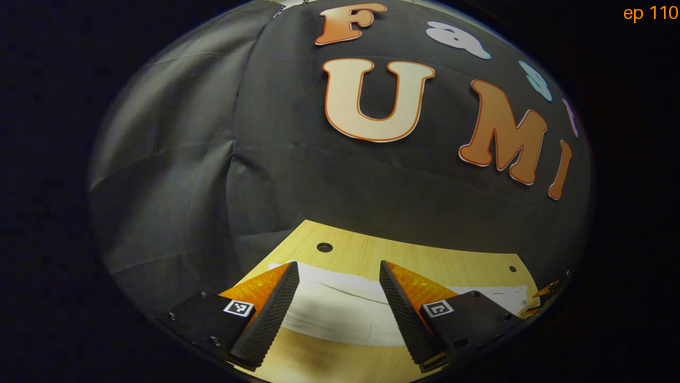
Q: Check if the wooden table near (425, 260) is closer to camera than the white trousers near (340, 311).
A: No
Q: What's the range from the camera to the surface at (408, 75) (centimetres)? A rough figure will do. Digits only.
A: 33
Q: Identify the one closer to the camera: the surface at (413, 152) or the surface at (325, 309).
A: surface at (325, 309)
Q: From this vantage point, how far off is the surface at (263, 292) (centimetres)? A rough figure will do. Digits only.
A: 9
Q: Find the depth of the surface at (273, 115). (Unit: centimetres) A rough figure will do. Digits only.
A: 49
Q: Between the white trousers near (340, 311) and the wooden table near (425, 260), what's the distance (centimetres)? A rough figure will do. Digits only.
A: 37
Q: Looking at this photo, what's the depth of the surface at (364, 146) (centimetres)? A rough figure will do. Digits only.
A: 51
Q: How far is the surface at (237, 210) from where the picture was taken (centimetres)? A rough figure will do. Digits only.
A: 55
